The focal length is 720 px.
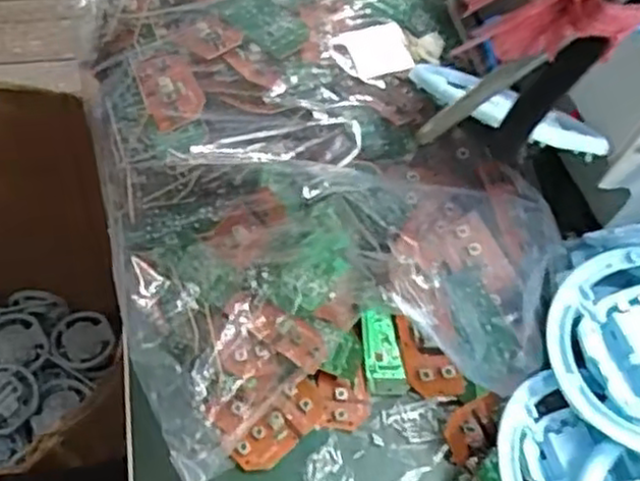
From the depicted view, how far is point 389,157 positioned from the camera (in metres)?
0.42

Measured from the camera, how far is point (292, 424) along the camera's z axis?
39.7 cm

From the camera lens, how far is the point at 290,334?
40.9 cm

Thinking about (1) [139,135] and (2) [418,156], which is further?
(2) [418,156]

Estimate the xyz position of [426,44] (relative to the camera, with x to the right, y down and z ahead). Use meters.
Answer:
(0.062, -0.118, 0.449)

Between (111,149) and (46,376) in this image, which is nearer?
(111,149)

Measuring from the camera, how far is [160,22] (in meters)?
0.45

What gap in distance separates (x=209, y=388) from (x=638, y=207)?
0.931 ft

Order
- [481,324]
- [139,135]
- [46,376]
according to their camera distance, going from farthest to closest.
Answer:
[46,376], [481,324], [139,135]

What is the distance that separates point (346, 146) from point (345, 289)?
0.09m

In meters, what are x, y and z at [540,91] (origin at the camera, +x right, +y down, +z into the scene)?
(0.081, -0.056, 0.288)

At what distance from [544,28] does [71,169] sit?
2.343 ft

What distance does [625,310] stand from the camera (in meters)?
0.41

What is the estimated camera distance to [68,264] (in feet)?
3.33

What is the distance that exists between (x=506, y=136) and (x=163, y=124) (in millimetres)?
173

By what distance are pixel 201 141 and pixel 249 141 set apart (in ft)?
0.08

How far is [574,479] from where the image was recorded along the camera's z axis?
0.39 m

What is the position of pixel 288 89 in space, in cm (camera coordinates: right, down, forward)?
(-1.8, -8.2, 39.6)

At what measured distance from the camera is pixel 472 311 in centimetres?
42.4

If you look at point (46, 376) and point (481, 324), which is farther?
point (46, 376)

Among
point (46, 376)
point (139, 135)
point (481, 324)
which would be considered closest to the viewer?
point (139, 135)

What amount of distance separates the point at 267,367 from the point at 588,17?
24.0cm

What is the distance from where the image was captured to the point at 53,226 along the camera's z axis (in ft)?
3.10
